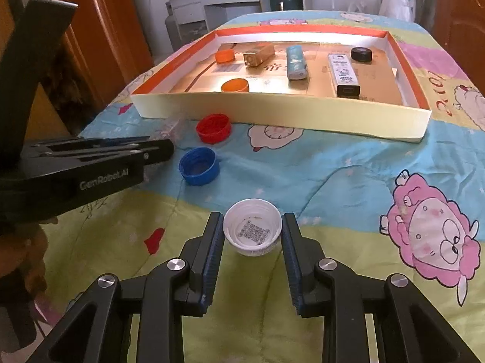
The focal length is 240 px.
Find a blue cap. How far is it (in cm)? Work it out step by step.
Position in the image: (200, 167)
Edges: (182, 175), (216, 158)
Size in pixels = sqrt((216 - 182)^2 + (175 - 158)^2) = 38 px
Real size: about 2.9 cm
Depth = focal length * real size / size in pixels = 240 * 2.9 / 38 = 18.3 cm
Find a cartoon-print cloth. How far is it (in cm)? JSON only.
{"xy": [442, 211], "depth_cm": 11.9}
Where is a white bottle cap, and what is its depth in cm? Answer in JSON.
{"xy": [253, 223], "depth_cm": 11.9}
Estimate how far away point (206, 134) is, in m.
0.208
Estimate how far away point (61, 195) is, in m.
0.075
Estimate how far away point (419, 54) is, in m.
0.298
